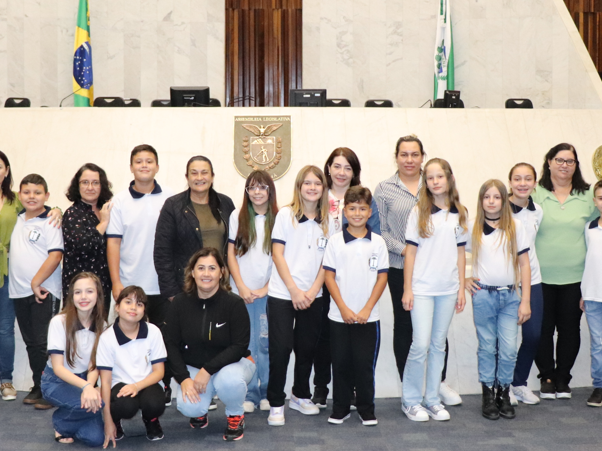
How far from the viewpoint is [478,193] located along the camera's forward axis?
20.3 feet

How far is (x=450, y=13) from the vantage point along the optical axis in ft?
33.9

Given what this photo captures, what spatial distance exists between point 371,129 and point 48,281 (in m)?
3.14

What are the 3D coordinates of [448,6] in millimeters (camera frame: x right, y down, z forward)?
(1601, -2392, 10099)

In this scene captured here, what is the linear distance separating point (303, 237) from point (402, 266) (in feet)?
2.00

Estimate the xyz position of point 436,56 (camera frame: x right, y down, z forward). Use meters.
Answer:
(1.49, -1.87, 10.26)

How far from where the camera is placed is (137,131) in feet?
23.8

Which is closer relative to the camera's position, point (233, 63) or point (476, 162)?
point (476, 162)

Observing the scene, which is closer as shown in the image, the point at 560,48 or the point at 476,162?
the point at 476,162

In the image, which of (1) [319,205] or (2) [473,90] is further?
(2) [473,90]

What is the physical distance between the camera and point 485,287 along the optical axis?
5.01m

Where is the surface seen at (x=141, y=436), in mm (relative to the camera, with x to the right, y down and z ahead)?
(-783, 1029, 4581)

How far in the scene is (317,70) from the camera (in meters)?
11.0

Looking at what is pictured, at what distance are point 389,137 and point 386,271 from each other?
2.70 metres

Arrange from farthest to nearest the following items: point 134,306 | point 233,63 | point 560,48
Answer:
point 233,63, point 560,48, point 134,306

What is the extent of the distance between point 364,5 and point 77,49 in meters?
3.34

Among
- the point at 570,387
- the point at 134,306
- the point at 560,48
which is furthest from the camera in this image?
the point at 560,48

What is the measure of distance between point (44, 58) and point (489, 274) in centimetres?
691

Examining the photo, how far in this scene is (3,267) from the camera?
5147 millimetres

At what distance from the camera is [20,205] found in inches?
206

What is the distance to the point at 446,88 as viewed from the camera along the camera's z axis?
397 inches

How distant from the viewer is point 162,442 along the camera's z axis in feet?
14.7

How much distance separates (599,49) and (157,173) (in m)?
7.14
